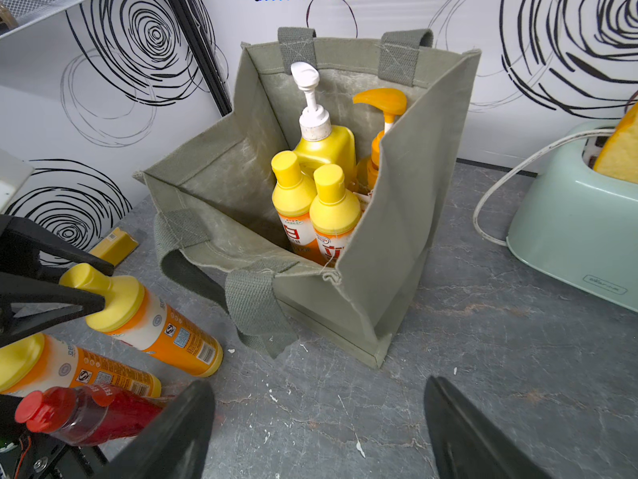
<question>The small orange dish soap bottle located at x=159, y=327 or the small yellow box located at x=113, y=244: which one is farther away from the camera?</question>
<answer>The small yellow box lies farther out.</answer>
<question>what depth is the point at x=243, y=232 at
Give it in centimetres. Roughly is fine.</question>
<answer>Its depth is about 28 centimetres.</answer>
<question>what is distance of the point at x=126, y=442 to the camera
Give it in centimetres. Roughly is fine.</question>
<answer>I'd say 37 centimetres.</answer>
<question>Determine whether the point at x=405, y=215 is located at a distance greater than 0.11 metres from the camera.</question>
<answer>yep</answer>
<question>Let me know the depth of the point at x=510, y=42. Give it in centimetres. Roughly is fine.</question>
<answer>The camera is 43 centimetres from the point at x=510, y=42.</answer>
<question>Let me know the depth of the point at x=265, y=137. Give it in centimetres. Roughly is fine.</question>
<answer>I'd say 32 centimetres.</answer>
